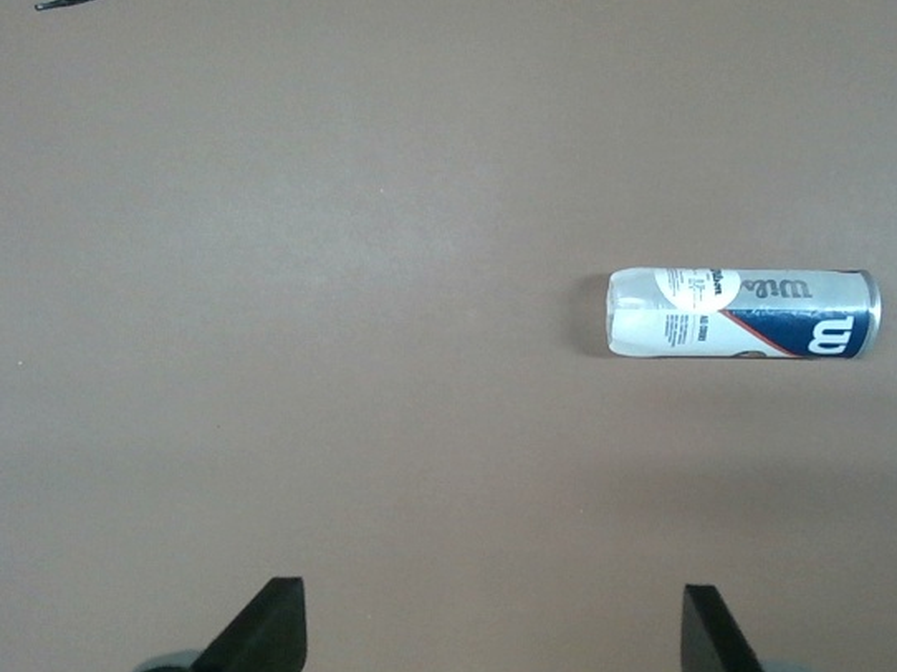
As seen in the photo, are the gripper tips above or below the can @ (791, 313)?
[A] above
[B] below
B
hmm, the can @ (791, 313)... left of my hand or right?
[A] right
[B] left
A
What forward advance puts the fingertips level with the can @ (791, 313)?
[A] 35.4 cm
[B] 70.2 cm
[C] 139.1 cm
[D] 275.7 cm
A
